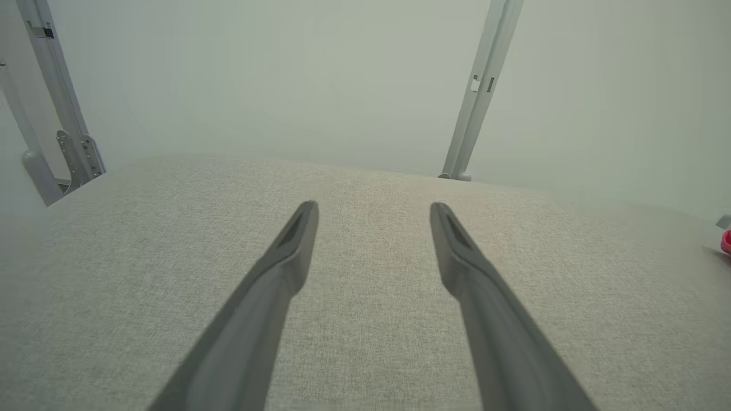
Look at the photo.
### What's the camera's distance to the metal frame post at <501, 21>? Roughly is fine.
Approximately 61 centimetres

